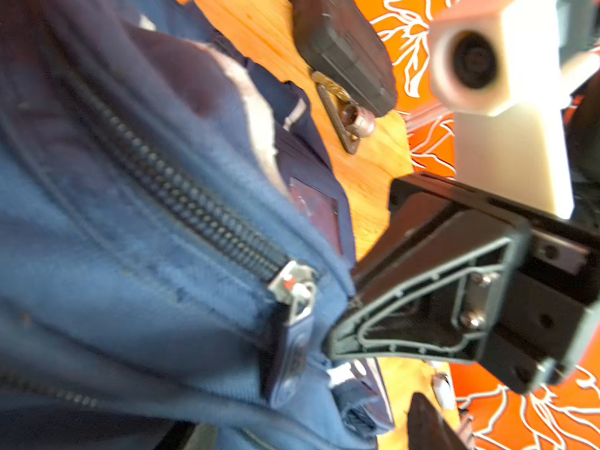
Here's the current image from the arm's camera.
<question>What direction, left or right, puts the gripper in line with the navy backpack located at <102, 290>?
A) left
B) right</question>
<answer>A)</answer>
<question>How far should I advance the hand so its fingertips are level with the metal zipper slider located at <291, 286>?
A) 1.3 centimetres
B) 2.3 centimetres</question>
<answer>A)</answer>
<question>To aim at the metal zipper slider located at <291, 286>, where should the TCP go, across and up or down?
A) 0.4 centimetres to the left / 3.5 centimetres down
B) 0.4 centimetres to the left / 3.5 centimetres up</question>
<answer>B)</answer>
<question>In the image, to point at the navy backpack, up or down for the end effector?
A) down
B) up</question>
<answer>B)</answer>
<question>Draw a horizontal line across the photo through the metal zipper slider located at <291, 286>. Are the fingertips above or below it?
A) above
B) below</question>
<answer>B)</answer>
